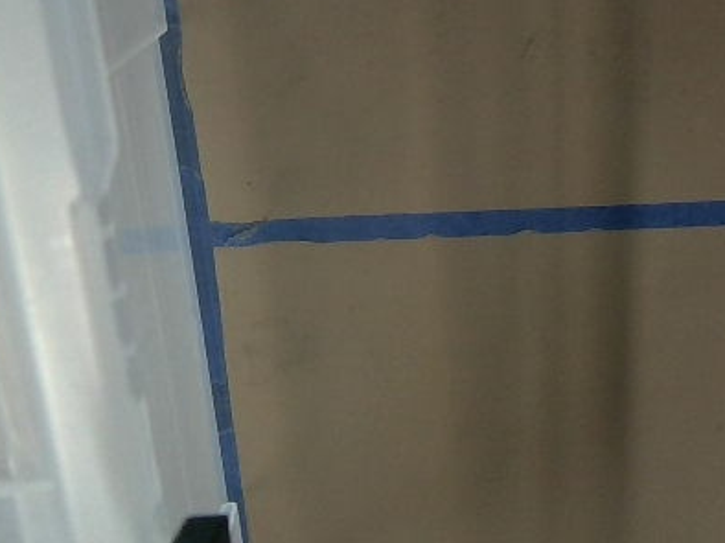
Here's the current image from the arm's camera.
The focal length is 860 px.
How far does pixel column 350, row 188 sit from pixel column 201, row 150?
A. 9.4 centimetres
B. 5.5 centimetres
C. 16.2 centimetres
D. 3.2 centimetres
B
Distance of pixel column 350, row 188 from the lens?
A. 115.4 centimetres
B. 59.9 centimetres
C. 31.0 centimetres
C
I need the actual distance from pixel column 424, row 313 to pixel column 689, row 507, not the on-screen one.
A. 29.4 centimetres
B. 14.3 centimetres
B
depth from camera for pixel column 689, row 507
A. 10.9 centimetres
B. 6.0 centimetres
C. 35.6 centimetres
D. 19.7 centimetres
C
Need depth of pixel column 249, row 289 from the camera.
A. 32.8 centimetres
B. 22.9 centimetres
A
i need the depth for pixel column 424, row 313
A. 46.5 centimetres
B. 32.8 centimetres
C. 65.9 centimetres
B
What's the camera depth reading for pixel column 201, row 150?
A. 18.8 centimetres
B. 30.8 centimetres
B
